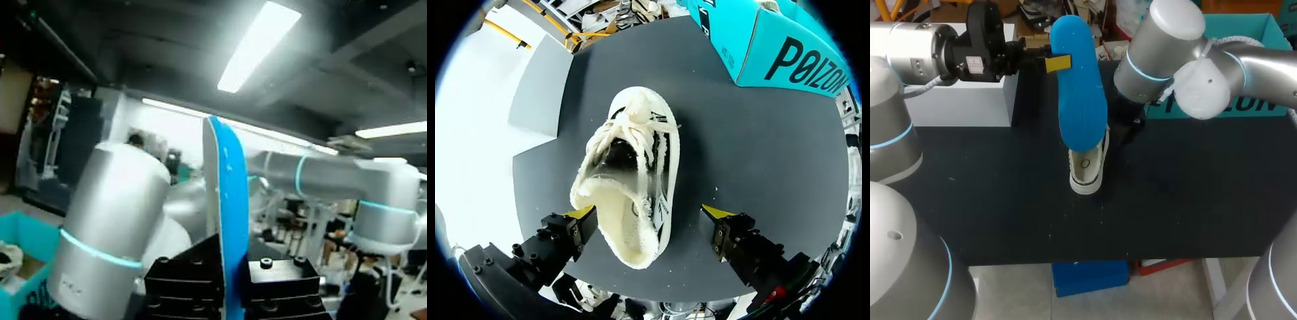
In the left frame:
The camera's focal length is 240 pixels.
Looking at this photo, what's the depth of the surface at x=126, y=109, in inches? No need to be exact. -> 180 inches
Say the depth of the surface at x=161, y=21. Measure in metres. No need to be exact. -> 2.81 metres
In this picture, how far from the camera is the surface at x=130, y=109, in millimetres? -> 4593 millimetres
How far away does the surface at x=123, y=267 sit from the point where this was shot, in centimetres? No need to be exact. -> 22 centimetres
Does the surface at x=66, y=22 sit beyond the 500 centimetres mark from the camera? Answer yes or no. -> no
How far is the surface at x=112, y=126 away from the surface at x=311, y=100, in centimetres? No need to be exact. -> 380 centimetres
